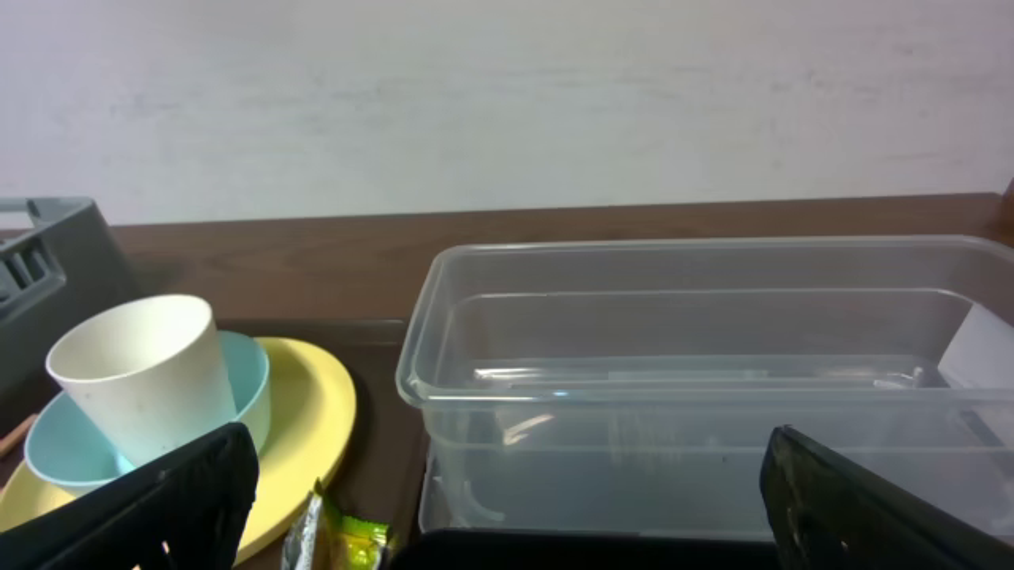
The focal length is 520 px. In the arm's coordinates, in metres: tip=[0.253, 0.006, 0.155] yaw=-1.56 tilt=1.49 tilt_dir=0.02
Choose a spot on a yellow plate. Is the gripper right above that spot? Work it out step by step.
Yellow plate: at (311, 382)
Where the gripper would land: below the picture
Error right in the picture ≈ -0.144 m
Error up in the picture ≈ 0.204 m
Picture right, in the arm's axes = (cos(yaw), sin(yaw)) = (cos(-1.56), sin(-1.56)) = (0.011, -1.000)
Picture up, in the arm's axes = (-sin(yaw), cos(yaw)) = (1.000, 0.011)
Move = error right × picture right + error up × picture up = -0.144 × (0.011, -1.000) + 0.204 × (1.000, 0.011) = (0.202, 0.146) m
Goal = tip + move = (0.253, 0.006) + (0.202, 0.146) = (0.455, 0.152) m
Length of the move = √(0.202² + 0.146²) = 0.249 m
Lined up (within 0.02 m)? 0.249 ≥ 0.02, so no
